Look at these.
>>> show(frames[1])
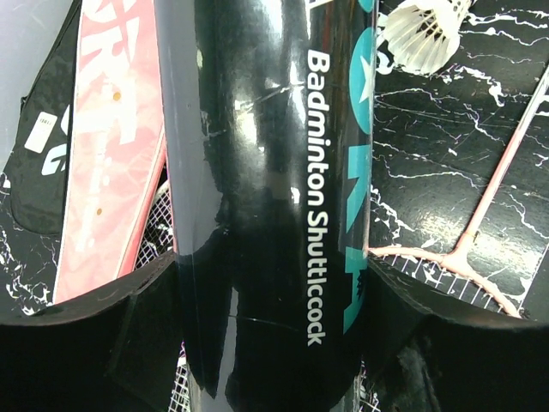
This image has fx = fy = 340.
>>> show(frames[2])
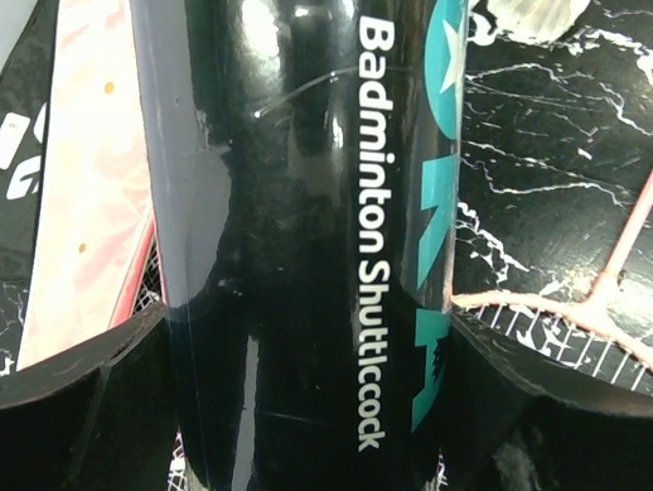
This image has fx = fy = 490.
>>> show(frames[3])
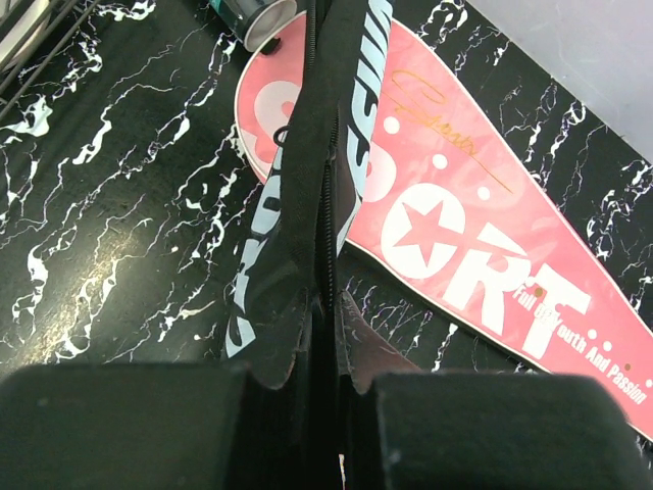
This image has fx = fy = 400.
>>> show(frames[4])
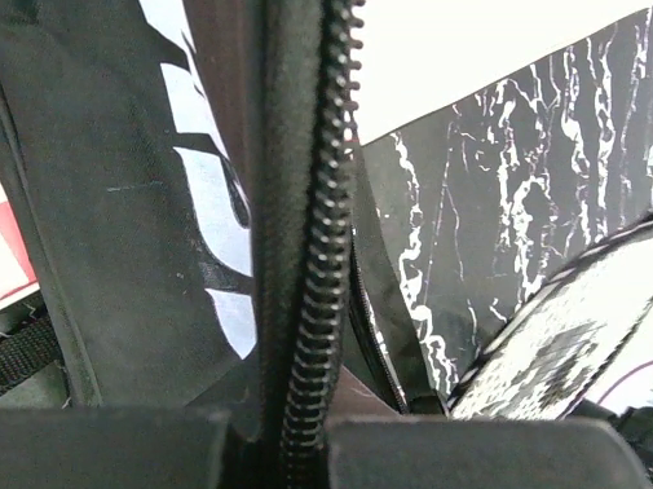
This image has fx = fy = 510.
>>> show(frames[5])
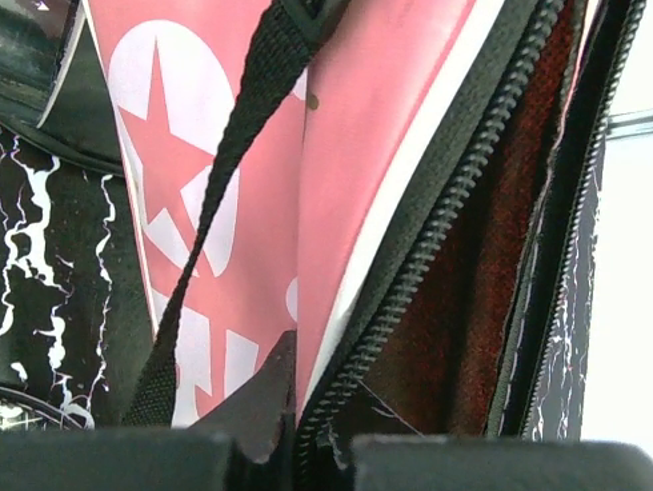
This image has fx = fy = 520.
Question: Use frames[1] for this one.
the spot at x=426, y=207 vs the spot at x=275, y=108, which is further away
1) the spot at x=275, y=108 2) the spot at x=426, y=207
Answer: 2)

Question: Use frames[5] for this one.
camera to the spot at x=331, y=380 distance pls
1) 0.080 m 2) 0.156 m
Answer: 1)

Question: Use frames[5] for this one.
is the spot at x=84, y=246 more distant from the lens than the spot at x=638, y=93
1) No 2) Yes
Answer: 1)

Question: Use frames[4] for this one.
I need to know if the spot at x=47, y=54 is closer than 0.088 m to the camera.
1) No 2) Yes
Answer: 1)

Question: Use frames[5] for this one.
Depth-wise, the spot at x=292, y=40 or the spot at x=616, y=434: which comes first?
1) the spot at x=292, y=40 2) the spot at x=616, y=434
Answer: 1)

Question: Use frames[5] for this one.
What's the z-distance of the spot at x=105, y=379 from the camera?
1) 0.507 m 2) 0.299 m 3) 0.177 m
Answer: 2)

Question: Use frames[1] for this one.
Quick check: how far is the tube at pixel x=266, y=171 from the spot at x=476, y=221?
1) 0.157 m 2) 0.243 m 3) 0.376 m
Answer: 2)

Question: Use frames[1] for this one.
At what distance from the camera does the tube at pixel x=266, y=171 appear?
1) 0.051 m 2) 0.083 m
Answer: 2)

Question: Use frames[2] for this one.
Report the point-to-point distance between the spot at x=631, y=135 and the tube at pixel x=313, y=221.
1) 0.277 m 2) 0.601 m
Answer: 1)

